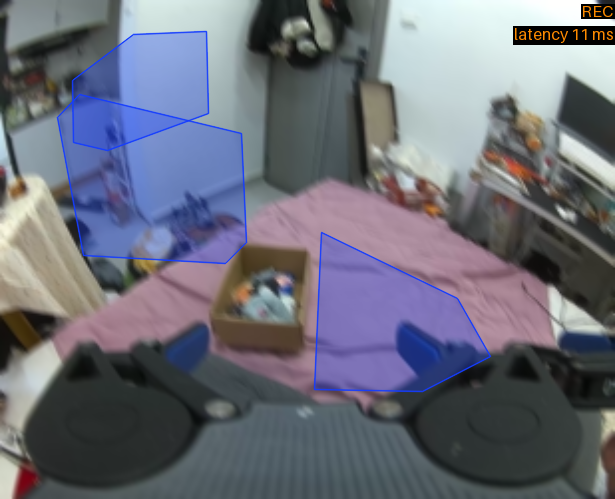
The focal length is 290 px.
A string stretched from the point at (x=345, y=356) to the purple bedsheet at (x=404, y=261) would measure 339 millimetres.
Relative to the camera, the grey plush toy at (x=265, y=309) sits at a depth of 483 millimetres.
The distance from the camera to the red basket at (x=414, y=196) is 981 millimetres.
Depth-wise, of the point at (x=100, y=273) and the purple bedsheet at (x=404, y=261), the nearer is the purple bedsheet at (x=404, y=261).
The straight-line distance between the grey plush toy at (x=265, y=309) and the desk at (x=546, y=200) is 960 millimetres.
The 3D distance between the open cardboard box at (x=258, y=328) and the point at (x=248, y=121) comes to 1626 millimetres.
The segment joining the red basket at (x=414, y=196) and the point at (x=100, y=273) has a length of 1470 millimetres.
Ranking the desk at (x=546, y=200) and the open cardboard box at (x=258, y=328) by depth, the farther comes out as the desk.
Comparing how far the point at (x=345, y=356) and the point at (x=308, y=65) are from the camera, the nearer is the point at (x=345, y=356).
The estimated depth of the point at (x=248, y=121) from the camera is 1701 millimetres.
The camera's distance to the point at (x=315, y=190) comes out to 1007 millimetres.
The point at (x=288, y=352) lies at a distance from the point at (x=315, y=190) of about 657 millimetres.
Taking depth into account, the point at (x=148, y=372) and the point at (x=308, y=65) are 1696 millimetres apart.
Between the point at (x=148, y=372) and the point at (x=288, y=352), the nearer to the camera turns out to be the point at (x=148, y=372).
